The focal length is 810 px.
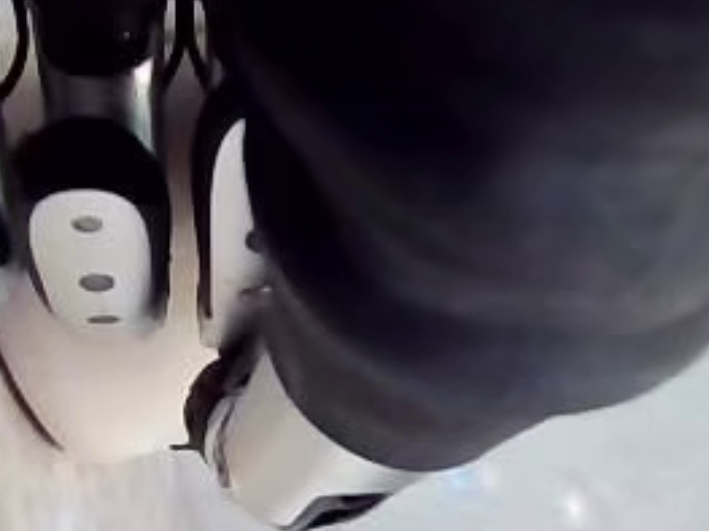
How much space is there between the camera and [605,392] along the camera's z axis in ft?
0.268

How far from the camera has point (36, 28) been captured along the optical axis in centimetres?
10.4

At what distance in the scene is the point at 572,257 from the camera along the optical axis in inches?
2.73

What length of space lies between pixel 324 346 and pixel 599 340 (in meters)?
0.025

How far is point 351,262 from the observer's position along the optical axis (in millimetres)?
73

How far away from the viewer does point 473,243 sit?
0.224 ft

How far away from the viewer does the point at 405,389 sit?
7.8 centimetres

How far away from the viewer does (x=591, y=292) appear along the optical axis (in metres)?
0.073

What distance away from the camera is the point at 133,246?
10.4cm

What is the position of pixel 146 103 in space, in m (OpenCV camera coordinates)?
(-0.028, -0.021, 0.109)

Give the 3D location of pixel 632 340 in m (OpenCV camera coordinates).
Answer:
(0.024, 0.007, 0.078)

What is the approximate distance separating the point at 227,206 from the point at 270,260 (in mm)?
17

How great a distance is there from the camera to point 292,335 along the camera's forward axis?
8.5cm

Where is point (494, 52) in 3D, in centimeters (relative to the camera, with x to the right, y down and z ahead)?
(0.9, -1.4, 5.9)
